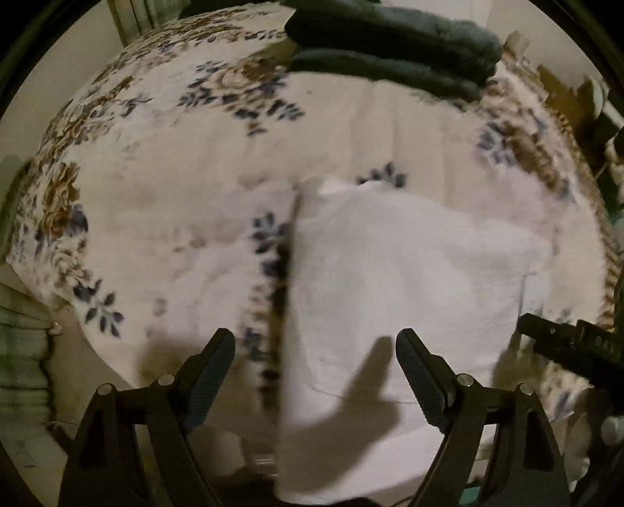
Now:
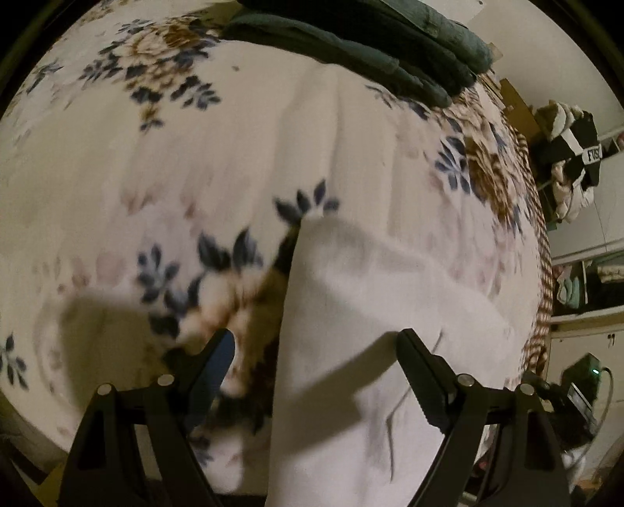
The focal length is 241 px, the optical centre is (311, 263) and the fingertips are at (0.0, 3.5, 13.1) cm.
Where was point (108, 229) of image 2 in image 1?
[229, 204]
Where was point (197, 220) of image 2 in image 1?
[302, 193]
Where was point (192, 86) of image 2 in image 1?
[281, 106]
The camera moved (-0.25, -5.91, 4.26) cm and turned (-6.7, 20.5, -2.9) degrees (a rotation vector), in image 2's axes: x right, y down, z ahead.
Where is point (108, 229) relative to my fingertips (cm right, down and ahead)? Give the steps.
In image 1: (229, 204)
Lens distortion: large, but it mostly cancels out here
Corrected for the turn = (229, 204) rotated by (6.7, -20.5, 2.9) degrees = (112, 148)
Parallax in y = 148 - 229 = -81 px
Pixels from centre = 148 - 263 = -115 px
Depth = (focal length × move down - pixels from centre × move ahead) / parallax = (241 × (-5.91) - (-115) × 4.26) / (-81) = (-1424.31 - (-489.9)) / (-81) = -934.41 / (-81) = 11.5 cm
Right of the camera ≈ -13.3 cm
Down from the camera ≈ -2.2 cm
Offset = (right, down, depth) - fingertips = (-13.3, -2.2, 11.5) - (0.0, 3.5, 13.1) = (-13.3, -5.7, -1.6) cm
Between the fingers? no
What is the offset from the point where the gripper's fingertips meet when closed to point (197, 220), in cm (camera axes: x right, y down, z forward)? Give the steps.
In image 1: (302, 193)
Lens distortion: small
Corrected for the turn = (302, 193) rotated by (6.7, -20.5, 2.9) degrees = (213, 151)
Parallax in y = 151 - 220 = -69 px
Pixels from centre = 151 - 263 = -112 px
Depth = (focal length × move down - pixels from centre × move ahead) / parallax = (241 × (-5.91) - (-112) × 4.26) / (-69) = (-1424.31 - (-477.12)) / (-69) = -947.19 / (-69) = 13.7 cm
Right of the camera ≈ -7.1 cm
Down from the camera ≈ -2.7 cm
Offset = (right, down, depth) - fingertips = (-7.1, -2.7, 13.7) - (0.0, 3.5, 13.1) = (-7.1, -6.2, 0.6) cm
Between the fingers? no
